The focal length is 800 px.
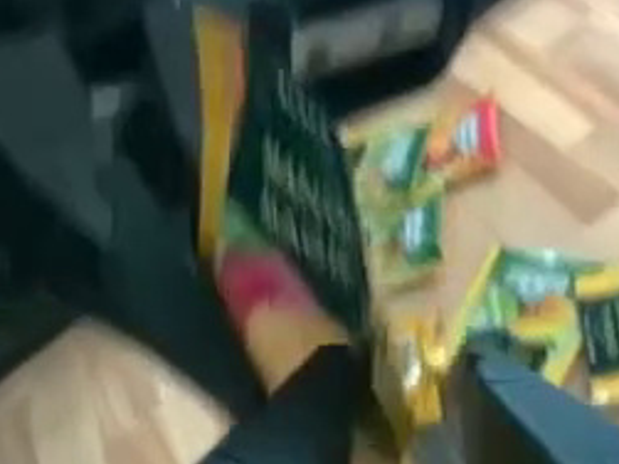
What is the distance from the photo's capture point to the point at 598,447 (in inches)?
2.91

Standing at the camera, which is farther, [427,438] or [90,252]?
[427,438]

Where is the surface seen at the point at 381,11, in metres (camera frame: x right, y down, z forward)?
(0.017, -0.051, 0.186)

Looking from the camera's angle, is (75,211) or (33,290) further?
(33,290)

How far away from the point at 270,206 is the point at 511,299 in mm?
291

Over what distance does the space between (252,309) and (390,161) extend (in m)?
0.386

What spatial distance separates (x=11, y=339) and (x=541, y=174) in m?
0.368

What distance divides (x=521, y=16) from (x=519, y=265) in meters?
0.210

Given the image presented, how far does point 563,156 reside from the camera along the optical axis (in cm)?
42.8

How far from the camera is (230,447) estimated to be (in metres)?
0.074

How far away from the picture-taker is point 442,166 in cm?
46.8

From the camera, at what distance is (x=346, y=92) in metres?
0.210

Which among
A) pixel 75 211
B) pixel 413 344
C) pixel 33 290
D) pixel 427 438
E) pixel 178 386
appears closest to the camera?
pixel 75 211

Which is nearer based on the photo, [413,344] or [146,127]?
[146,127]

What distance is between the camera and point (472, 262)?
413mm

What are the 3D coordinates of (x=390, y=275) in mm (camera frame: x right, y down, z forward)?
(44, 23, 433)

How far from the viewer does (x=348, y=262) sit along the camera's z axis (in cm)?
10.7

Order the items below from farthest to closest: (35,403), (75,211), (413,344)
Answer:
1. (35,403)
2. (413,344)
3. (75,211)

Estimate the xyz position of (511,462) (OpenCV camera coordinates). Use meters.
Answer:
(0.021, 0.024, 0.083)

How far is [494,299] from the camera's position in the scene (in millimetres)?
389

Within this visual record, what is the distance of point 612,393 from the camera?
32.5 cm

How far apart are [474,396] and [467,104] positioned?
1.379ft
